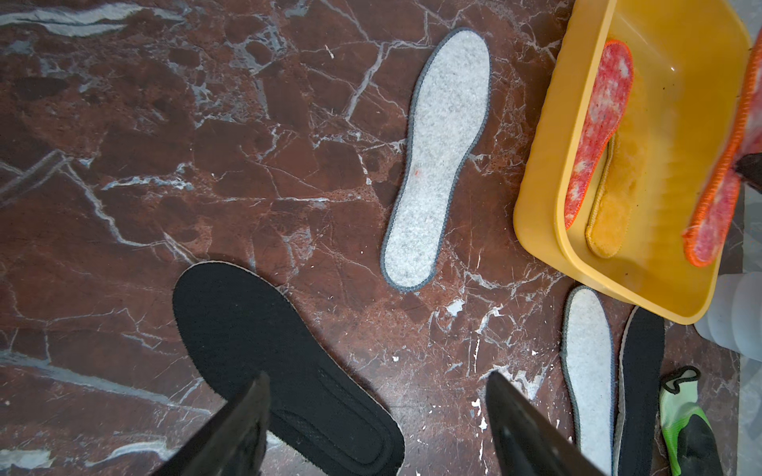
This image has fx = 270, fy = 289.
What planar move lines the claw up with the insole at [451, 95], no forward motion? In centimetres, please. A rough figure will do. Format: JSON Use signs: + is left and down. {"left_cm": -7, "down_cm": -9}
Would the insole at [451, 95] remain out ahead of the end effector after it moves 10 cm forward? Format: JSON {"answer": true}
